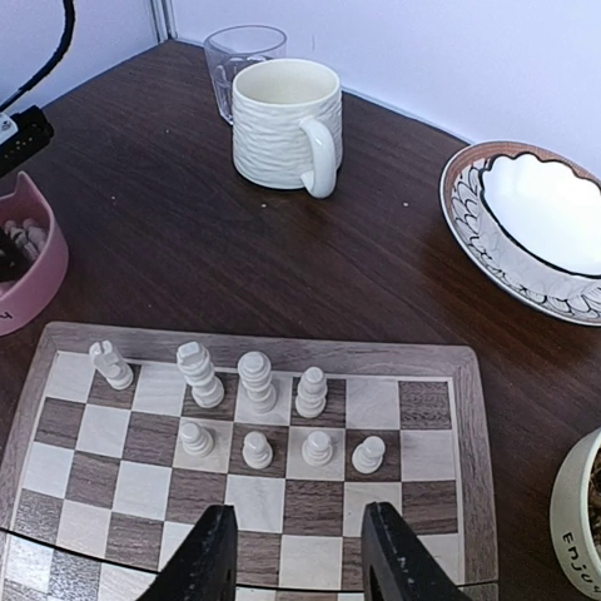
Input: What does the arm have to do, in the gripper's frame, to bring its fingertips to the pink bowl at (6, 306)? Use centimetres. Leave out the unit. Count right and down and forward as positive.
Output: [-21.2, 2.4, 17.5]
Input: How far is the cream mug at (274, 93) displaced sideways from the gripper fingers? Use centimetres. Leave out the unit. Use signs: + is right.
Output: -2.0
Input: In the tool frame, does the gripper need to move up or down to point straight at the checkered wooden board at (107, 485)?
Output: down
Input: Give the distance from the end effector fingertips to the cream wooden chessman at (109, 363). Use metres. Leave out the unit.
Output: 0.161
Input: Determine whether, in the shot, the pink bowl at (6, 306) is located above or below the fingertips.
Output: Above
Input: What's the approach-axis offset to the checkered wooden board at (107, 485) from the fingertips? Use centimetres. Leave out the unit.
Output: 8.1
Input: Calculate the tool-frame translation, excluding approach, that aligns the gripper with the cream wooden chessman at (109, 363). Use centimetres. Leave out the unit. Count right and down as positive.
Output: [-10.2, 3.3]
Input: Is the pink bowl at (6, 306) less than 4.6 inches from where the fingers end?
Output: No
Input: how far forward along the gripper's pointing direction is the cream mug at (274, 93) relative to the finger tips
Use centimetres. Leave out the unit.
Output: 34.0
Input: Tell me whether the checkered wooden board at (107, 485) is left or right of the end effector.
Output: left
